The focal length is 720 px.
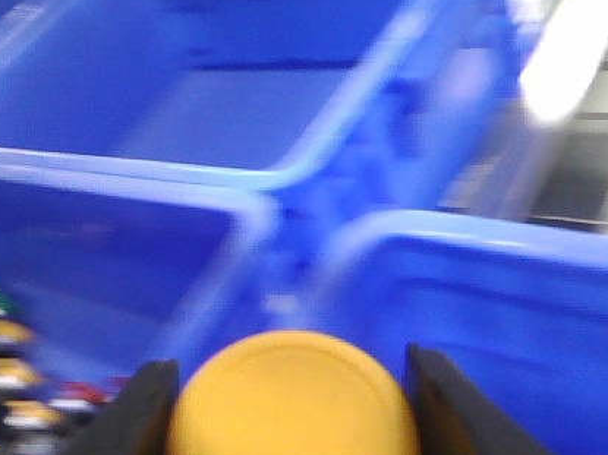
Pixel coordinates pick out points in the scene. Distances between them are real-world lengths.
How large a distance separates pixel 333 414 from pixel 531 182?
0.442 metres

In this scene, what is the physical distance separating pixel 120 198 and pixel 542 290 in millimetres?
245

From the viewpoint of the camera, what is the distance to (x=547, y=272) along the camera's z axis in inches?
10.98

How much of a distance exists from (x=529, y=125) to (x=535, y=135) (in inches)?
0.55

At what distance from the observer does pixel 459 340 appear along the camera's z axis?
349 mm

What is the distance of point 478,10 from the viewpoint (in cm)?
50.3

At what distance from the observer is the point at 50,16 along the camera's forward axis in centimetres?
69.1

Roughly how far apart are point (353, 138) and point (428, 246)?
115 millimetres

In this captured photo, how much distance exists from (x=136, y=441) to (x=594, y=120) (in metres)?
0.551

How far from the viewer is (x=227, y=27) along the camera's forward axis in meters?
0.764

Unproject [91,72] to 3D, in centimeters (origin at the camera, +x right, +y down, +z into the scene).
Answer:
(-21.9, -16.0, 73.4)

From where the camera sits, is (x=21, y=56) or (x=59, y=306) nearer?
(x=59, y=306)

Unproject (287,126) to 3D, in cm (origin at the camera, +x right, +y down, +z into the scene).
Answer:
(-1.5, -9.6, 68.4)

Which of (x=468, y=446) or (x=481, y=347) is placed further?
(x=481, y=347)

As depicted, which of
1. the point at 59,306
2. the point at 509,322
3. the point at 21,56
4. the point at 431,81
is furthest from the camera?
the point at 21,56

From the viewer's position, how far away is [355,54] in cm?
70.4

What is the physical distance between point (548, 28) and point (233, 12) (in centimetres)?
31.0

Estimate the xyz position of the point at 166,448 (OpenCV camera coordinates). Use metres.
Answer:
(-0.019, 0.031, 0.100)

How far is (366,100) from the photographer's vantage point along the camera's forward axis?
40.4 cm

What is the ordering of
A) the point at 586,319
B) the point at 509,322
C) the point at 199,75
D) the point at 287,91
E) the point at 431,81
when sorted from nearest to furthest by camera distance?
1. the point at 586,319
2. the point at 509,322
3. the point at 431,81
4. the point at 287,91
5. the point at 199,75

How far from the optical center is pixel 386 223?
31.7cm

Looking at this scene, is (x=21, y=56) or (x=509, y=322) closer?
(x=509, y=322)

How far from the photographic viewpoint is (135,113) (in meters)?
0.790
